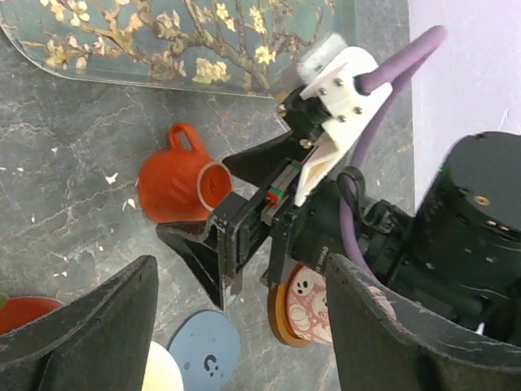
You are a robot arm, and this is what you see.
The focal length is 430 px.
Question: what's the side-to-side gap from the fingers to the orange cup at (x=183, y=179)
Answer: left: 4.2 centimeters

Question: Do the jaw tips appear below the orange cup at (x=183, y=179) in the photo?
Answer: yes

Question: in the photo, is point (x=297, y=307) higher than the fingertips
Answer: no

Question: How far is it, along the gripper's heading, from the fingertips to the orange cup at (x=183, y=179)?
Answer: 14.0 centimeters

